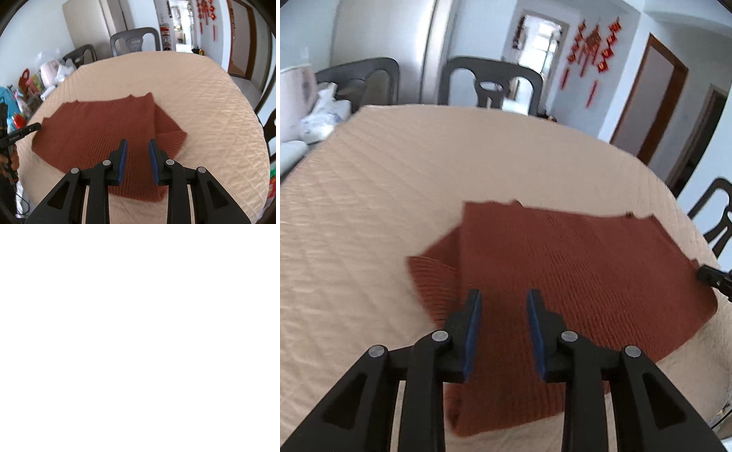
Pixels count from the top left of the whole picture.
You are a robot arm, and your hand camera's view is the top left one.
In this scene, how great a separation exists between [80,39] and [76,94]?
3.684 feet

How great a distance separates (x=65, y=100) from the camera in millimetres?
349

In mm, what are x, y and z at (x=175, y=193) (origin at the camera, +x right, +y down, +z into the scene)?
(22, 45, 47)

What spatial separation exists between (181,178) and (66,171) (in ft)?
0.564

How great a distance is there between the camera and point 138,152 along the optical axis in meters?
0.138

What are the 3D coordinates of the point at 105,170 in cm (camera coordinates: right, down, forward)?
(-2.3, 4.0, 6.8)

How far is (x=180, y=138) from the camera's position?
0.464 feet

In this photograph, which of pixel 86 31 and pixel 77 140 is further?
pixel 86 31

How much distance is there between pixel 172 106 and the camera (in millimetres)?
210

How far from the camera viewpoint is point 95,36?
35.15 inches

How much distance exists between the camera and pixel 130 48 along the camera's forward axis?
0.736m

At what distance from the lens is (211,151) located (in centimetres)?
12.6

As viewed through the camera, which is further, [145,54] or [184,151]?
[145,54]

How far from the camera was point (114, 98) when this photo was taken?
10.78 inches

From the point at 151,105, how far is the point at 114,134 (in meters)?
0.087

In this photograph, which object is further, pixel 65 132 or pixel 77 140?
pixel 65 132

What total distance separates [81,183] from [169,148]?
11.3cm
